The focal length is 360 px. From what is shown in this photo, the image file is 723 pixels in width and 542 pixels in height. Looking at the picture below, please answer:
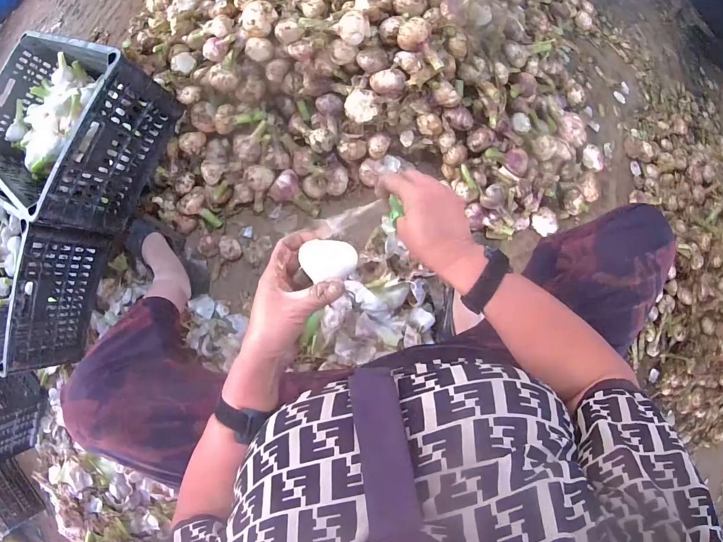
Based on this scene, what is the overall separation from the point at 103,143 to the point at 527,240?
82.5cm

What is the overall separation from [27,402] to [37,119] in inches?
25.64

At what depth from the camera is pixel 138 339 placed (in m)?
0.392

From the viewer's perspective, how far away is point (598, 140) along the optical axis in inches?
28.77

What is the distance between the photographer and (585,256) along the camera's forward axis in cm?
40.7

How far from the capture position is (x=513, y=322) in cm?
33.6

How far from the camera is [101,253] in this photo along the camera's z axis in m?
0.569

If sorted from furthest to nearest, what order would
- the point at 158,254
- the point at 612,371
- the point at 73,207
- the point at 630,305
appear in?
the point at 158,254 → the point at 73,207 → the point at 630,305 → the point at 612,371

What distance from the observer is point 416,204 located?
34.6cm

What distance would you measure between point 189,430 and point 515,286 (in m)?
0.365

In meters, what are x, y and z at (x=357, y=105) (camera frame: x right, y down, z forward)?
(0.001, -0.277, 0.564)

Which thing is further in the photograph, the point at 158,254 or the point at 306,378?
the point at 158,254

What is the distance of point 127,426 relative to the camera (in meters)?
0.287

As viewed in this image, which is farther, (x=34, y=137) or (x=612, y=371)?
(x=34, y=137)

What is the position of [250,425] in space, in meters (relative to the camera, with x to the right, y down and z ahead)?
(-0.099, 0.145, 0.305)

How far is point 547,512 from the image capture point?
0.465ft

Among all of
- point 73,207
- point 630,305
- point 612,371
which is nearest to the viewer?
point 612,371

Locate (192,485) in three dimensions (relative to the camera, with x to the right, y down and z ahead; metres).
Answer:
(-0.158, 0.217, 0.286)

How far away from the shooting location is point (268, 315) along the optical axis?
1.075 ft

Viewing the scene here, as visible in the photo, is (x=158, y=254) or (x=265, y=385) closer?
(x=265, y=385)

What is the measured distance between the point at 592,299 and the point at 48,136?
3.050ft

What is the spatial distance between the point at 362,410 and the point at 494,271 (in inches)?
7.00

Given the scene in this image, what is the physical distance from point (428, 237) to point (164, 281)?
1.516ft
